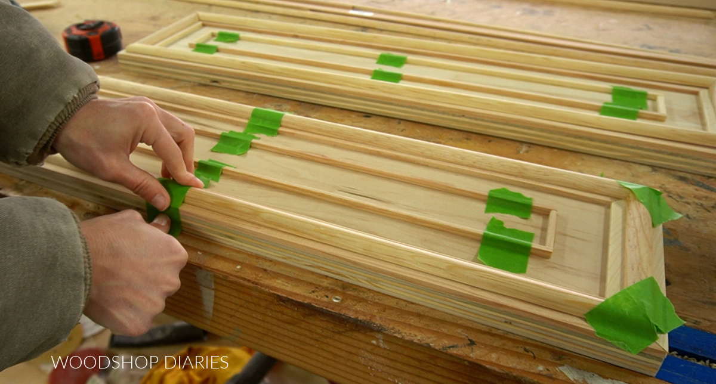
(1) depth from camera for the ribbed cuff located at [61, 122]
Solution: 514 millimeters.
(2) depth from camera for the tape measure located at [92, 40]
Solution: 818 millimeters.
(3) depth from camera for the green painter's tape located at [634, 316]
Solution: 444 millimeters.
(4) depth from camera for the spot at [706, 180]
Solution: 617 millimeters.
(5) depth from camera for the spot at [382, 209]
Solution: 534 millimeters.
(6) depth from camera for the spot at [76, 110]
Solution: 520 millimeters.
